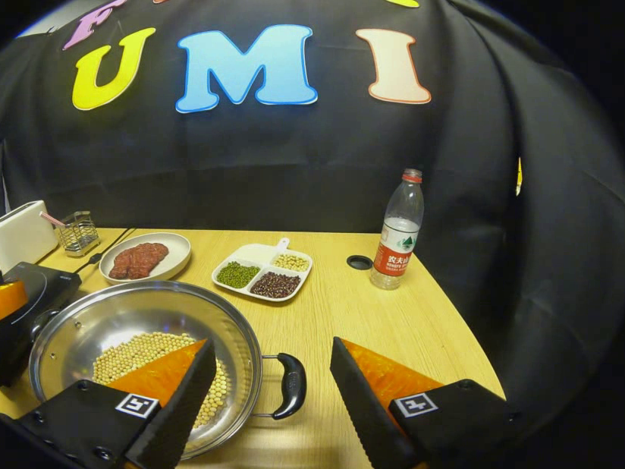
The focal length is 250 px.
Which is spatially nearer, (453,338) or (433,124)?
(453,338)

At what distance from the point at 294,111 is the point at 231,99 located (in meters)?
0.163

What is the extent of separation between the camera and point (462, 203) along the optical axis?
2.118 feet

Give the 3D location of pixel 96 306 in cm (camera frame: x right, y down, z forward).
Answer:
(-28.6, 10.9, 21.8)

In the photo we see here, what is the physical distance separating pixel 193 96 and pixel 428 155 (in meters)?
0.648

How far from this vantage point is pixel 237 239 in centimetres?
59.9

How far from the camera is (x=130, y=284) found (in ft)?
0.864

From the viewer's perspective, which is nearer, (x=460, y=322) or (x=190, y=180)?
(x=460, y=322)

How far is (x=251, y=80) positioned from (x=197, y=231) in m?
0.487

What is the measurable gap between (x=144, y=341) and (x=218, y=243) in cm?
35.9

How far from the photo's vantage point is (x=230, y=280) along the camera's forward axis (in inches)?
16.27

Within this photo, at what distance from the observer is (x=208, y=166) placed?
574 millimetres

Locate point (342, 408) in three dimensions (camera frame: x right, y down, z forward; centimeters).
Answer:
(4.3, 21.6, 20.4)

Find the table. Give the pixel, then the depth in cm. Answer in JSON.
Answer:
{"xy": [393, 320], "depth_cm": 35.5}

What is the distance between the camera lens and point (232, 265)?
460mm

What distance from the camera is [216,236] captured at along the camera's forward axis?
606mm

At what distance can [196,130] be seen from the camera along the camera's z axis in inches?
20.74

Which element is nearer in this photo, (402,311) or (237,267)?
(402,311)
